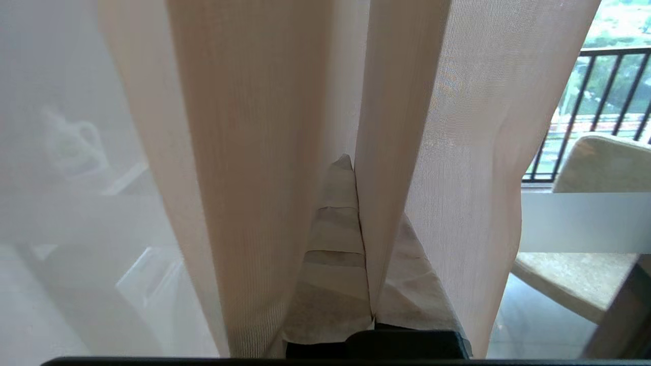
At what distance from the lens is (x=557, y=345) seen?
4.096ft
